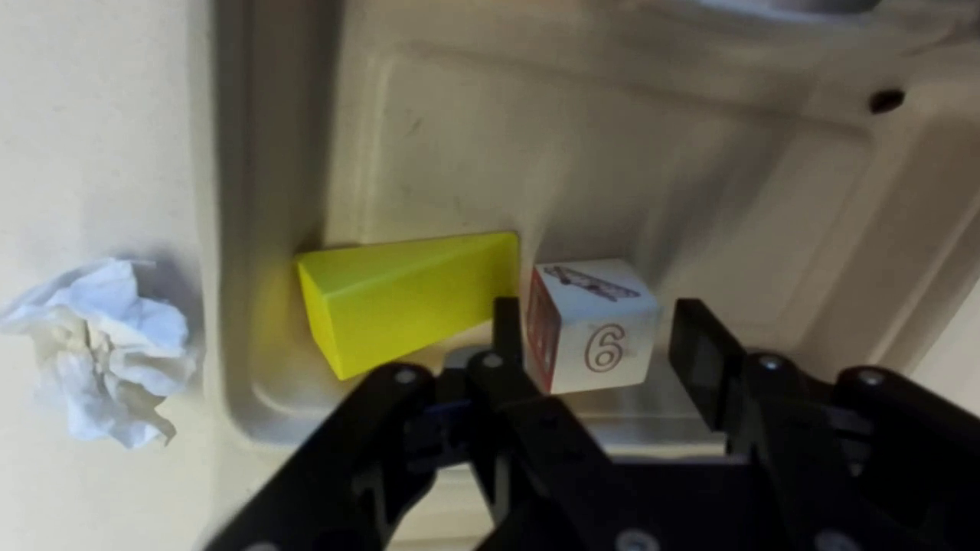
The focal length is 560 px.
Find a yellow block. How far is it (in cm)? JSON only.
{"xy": [413, 294], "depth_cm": 15.6}
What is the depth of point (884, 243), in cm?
19.7
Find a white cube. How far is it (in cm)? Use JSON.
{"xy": [602, 330], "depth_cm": 15.7}
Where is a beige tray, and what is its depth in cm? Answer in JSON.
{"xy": [612, 152], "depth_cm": 16.7}
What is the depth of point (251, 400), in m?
0.152
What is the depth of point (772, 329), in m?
0.219
